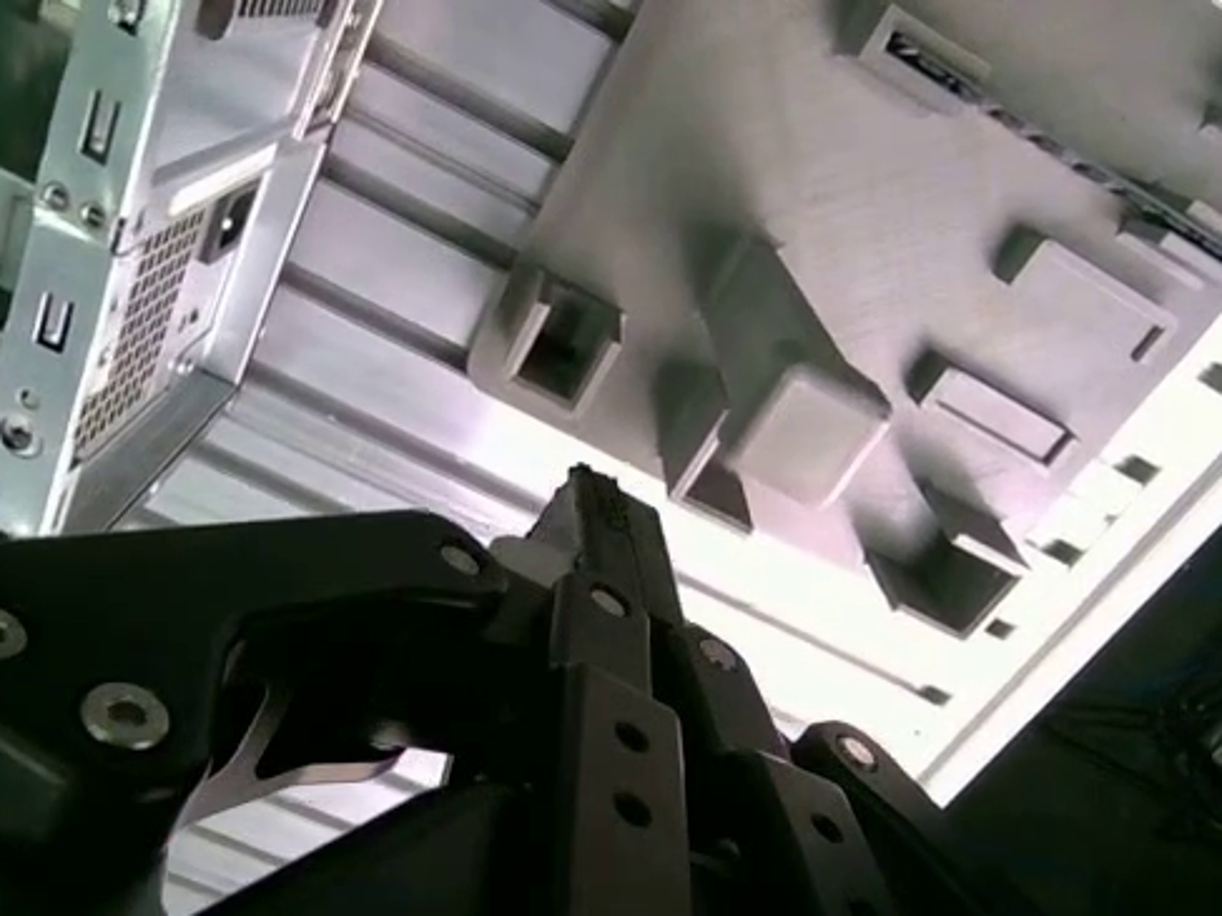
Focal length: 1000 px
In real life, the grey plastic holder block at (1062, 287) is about 6.2 cm long.
